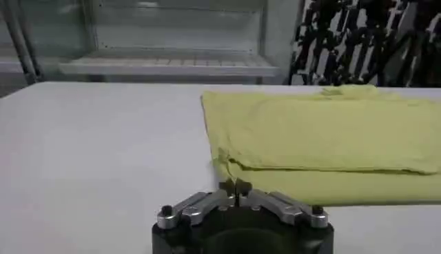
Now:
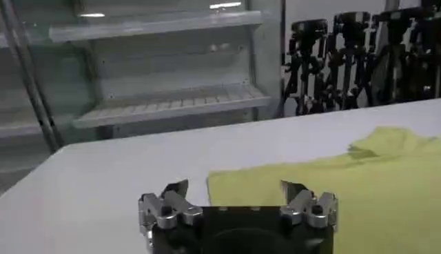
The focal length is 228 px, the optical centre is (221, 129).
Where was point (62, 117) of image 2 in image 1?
[47, 59]
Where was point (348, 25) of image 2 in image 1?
[375, 1]
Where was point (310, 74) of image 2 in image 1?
[323, 50]
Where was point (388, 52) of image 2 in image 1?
[410, 38]
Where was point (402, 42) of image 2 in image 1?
[428, 28]
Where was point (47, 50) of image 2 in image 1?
out of view
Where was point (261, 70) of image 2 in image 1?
[272, 38]
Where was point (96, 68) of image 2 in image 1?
[91, 12]
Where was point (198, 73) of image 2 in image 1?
[203, 34]
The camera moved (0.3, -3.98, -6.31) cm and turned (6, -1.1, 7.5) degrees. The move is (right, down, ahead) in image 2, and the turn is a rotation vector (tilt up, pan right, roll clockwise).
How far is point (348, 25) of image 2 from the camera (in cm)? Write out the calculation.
Match in image 1: (375, 1)
Lens distortion: small
Without the rotation = (375, 1) rotated by (-6, 1.1, -7.5) degrees = (357, 11)
Disparity in y = 11 - 25 = -14 px
Pixels from centre = 11 - 129 = -118 px
Depth = (focal length * move down - pixels from centre * move ahead) / disparity = (228 * (-3.98) - (-118) * (-6.31)) / (-14) = (-907.44 - 744.58) / (-14) = -1652.02 / (-14) = 118.0 cm
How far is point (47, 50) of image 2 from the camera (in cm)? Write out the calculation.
Match in image 1: out of view, so can't triangulate
Depth by eye ≈ 89.6 cm
